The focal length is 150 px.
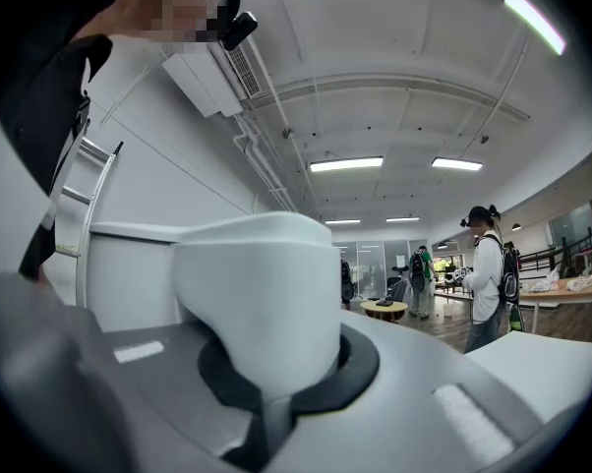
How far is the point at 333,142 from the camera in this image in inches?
98.36

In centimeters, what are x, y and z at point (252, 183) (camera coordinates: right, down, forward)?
(-85.8, -103.8, 274.2)

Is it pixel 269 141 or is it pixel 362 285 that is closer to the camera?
pixel 269 141

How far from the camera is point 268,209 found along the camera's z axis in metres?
3.484

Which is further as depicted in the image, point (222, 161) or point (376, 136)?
point (376, 136)

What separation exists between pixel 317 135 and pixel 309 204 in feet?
9.677

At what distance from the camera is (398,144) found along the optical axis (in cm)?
228.6

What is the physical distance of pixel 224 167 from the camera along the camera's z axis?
1.980 m

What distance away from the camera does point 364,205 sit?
16.761 ft

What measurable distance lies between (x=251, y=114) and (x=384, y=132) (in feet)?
7.499

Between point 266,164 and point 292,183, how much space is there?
155.9cm

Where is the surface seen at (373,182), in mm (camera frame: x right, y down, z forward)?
(2191, -1519, 3788)

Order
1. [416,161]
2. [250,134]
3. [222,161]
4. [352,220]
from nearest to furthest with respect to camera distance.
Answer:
[250,134] → [222,161] → [416,161] → [352,220]

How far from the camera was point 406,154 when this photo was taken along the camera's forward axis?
8.320 feet

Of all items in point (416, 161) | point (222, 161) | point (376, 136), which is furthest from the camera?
point (416, 161)

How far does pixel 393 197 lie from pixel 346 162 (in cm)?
362.4

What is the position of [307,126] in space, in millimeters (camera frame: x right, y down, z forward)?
(198, -1893, 2191)

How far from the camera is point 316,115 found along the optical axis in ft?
6.408

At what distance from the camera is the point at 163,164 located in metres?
1.086

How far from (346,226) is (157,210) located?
574.6cm

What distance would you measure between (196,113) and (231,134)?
750mm

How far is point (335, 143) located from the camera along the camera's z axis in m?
2.519

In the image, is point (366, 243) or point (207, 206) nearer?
point (207, 206)
